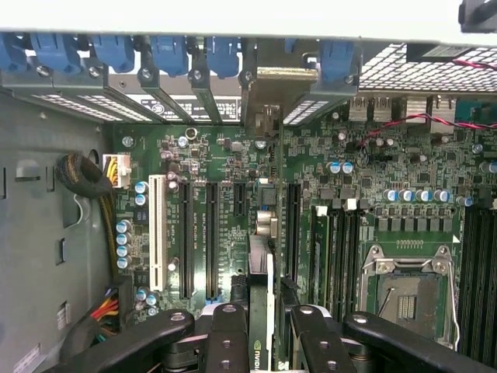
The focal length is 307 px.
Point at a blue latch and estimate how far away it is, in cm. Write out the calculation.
Pixel: (163, 50)
Edge pixels: (154, 58), (186, 53)
Span in pixels = √((186 - 154)² + (58 - 53)²) = 32 px
Real span ≈ 1.2 cm
Depth = focal length × real span / span in pixels = 307 × 1.2 / 32 = 11.5 cm
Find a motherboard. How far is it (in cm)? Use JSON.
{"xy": [233, 156], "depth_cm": 23.3}
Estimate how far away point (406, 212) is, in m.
0.240
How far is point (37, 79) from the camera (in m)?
0.120
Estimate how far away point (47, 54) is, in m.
0.107
